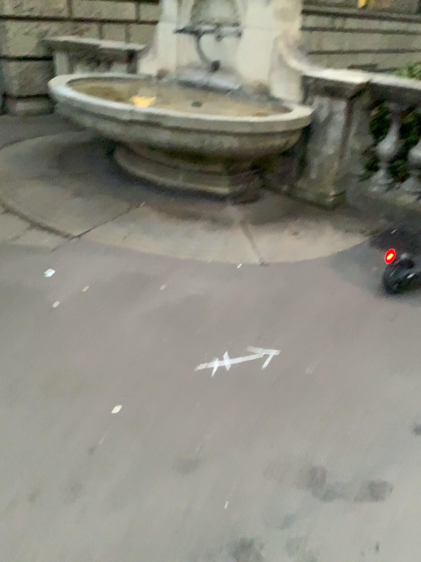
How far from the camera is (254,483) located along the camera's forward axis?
1641 millimetres

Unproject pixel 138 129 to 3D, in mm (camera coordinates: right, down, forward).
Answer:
(-560, -1136, 3623)

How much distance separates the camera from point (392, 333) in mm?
2545

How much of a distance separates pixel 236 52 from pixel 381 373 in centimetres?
330

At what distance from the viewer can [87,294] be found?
2719mm

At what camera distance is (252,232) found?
3664 mm

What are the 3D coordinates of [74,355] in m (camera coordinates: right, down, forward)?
(-0.64, 0.38, 2.21)

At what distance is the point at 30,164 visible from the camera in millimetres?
4973

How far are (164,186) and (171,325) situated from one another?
2289 millimetres

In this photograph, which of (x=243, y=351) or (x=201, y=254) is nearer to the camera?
(x=243, y=351)

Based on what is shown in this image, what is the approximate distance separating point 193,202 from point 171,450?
9.07 ft

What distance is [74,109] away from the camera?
3.93 m

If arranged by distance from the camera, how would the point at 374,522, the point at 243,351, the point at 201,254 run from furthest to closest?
the point at 201,254 > the point at 243,351 > the point at 374,522

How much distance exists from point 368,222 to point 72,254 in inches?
97.6

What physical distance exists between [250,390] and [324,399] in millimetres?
333

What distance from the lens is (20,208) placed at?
388cm

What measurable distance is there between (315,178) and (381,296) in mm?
1589

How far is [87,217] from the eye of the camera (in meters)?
3.77

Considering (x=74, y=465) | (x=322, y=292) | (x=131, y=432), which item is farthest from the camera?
(x=322, y=292)

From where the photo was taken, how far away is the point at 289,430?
188cm

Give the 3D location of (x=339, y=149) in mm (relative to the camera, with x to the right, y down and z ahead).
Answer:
(1126, -1085, 4004)

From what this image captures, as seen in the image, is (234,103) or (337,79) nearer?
(337,79)

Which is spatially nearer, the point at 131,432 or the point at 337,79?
the point at 131,432
